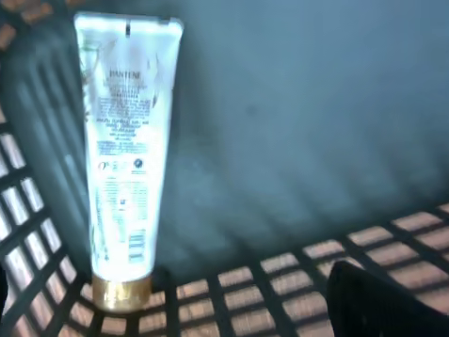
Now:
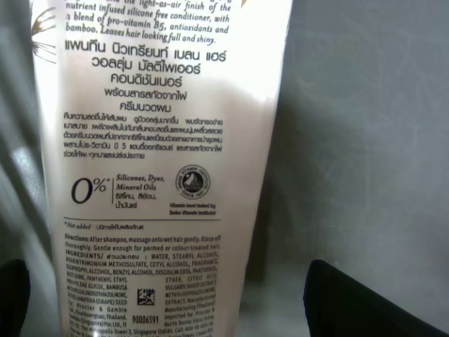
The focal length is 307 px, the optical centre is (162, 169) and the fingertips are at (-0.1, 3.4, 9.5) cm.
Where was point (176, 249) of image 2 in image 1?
[131, 186]
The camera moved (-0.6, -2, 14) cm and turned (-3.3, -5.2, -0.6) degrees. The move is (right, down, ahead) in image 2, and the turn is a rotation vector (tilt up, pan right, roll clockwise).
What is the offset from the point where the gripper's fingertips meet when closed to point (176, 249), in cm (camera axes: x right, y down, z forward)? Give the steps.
Match in image 1: (131, 186)
Lens distortion: small
Without the rotation = (131, 186) rotated by (3.3, 5.2, 0.6) degrees = (159, 168)
Shift in y = 168 - 249 = -81 px
Pixels from centre = 168 - 169 = -1 px
Depth = (focal length × move down - pixels from centre × move ahead) / shift = (307 × (-2) - (-1) × 14) / (-81) = (-614 - (-14)) / (-81) = -600 / (-81) = 7.4 cm
Right of the camera = (x - centre x) × depth / focal length = (176 - 162) × 7.4 / 307 = 0.3 cm
Down from the camera = (y - centre y) × depth / focal length = (249 - 169) × 7.4 / 307 = 1.9 cm
From the fingertips = (right, down, depth) - fingertips = (0.3, 1.9, 7.4) - (-0.1, 3.4, 9.5) = (0.4, -1.5, -2.1) cm
Between the fingers? no
